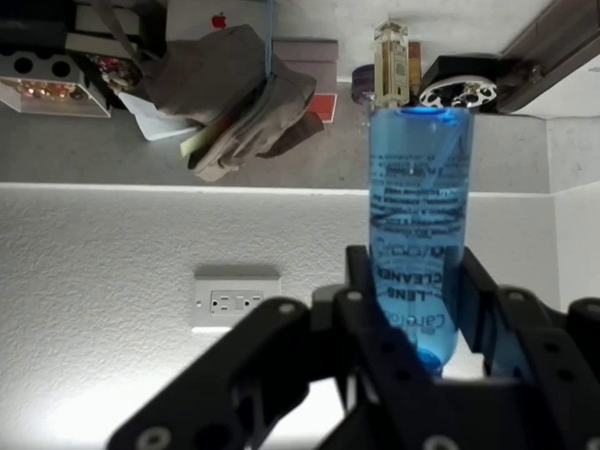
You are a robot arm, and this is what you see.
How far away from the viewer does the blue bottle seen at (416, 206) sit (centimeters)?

13.6cm

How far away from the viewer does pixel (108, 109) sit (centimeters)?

57.3cm

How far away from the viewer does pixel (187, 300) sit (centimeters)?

60.9cm

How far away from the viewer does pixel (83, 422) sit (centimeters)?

58.7cm

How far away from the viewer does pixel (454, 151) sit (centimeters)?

13.3cm

